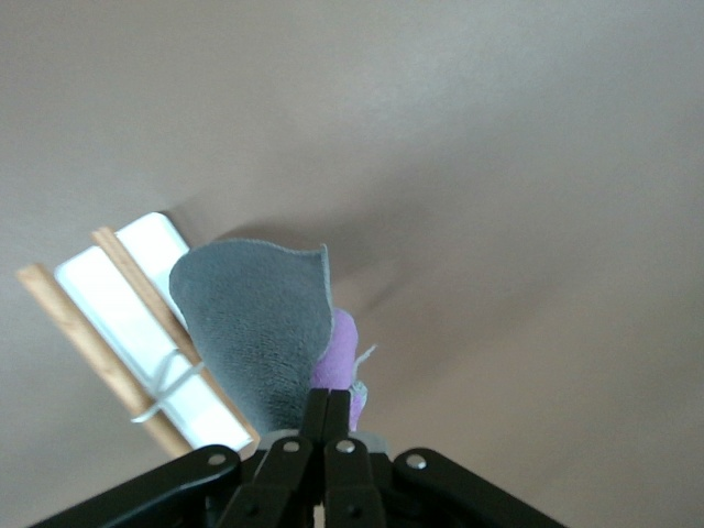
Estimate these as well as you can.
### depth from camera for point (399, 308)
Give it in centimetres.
46.4 cm.

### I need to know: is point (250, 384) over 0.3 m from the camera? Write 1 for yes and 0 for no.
0

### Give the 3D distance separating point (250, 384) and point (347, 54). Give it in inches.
13.9 in.

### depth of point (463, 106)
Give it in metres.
0.451 m.

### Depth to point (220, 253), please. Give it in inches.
8.8 in.

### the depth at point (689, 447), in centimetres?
60.9 cm.

